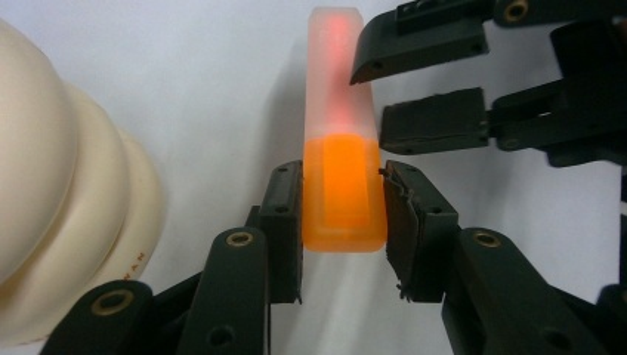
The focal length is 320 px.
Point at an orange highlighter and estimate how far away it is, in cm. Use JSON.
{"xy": [343, 200], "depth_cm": 8.4}
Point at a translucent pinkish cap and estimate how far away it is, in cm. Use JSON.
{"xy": [336, 67], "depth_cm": 10.8}
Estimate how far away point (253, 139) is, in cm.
18.0
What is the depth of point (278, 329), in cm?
14.9
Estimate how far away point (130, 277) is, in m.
0.14
